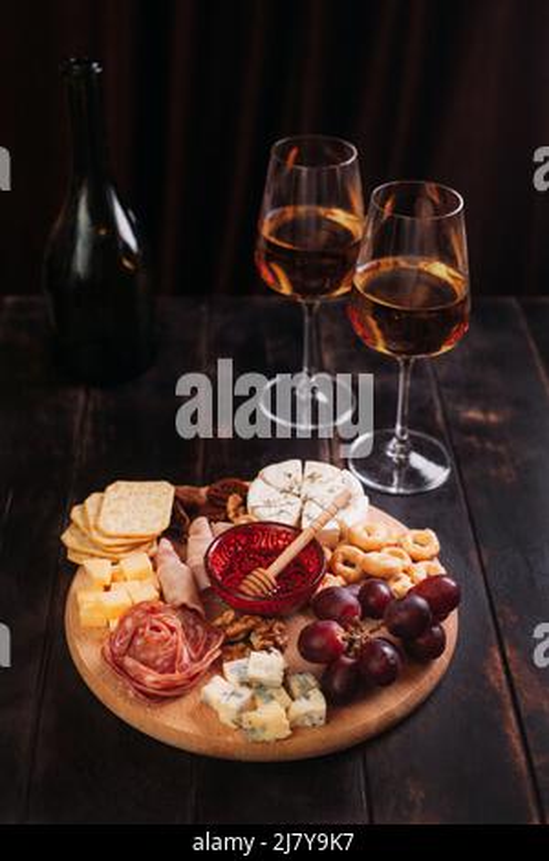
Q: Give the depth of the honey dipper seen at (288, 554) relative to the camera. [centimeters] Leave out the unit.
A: 145.2
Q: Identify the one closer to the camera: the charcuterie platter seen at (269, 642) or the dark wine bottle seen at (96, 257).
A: charcuterie platter
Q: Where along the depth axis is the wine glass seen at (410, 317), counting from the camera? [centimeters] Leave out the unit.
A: 149.9
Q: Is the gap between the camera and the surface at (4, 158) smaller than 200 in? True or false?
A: True
